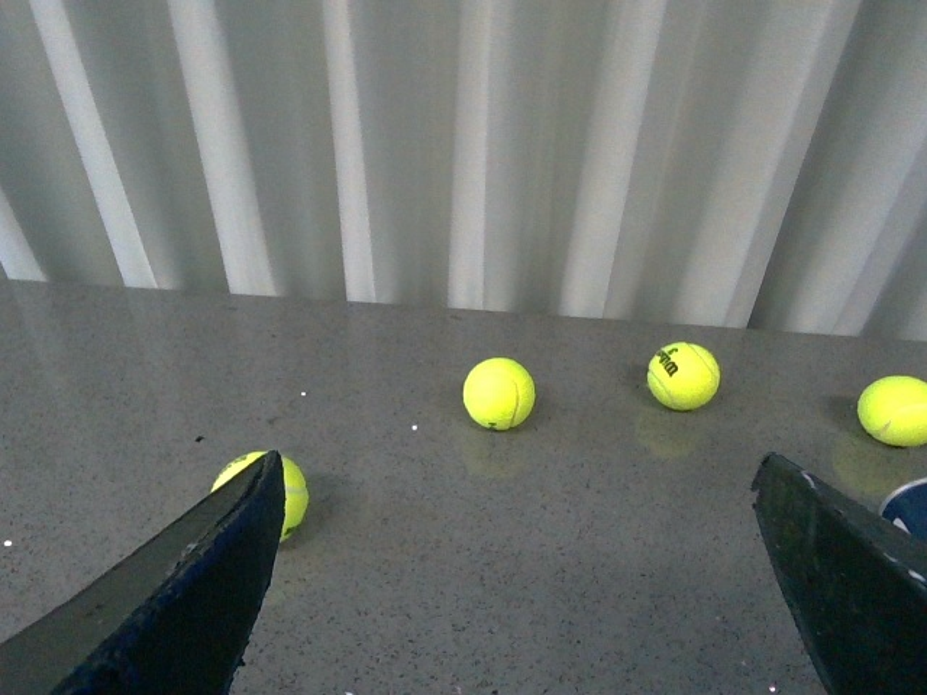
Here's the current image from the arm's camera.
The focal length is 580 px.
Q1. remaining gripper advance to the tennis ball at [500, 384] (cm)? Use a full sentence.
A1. The gripper's remaining advance to be level with the tennis ball at [500, 384] is 36.3 centimeters.

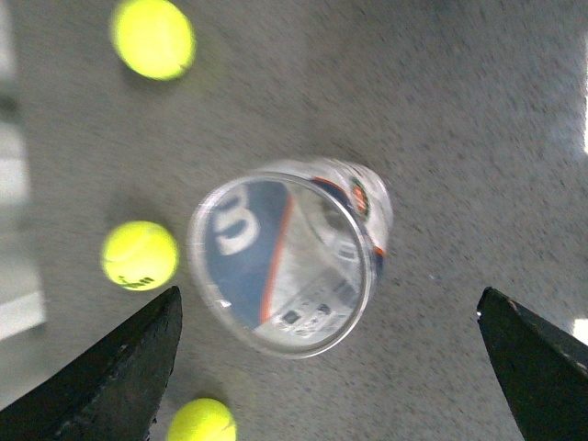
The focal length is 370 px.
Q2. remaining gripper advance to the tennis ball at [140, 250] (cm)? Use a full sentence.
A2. The gripper's remaining advance to be level with the tennis ball at [140, 250] is 20.8 centimeters.

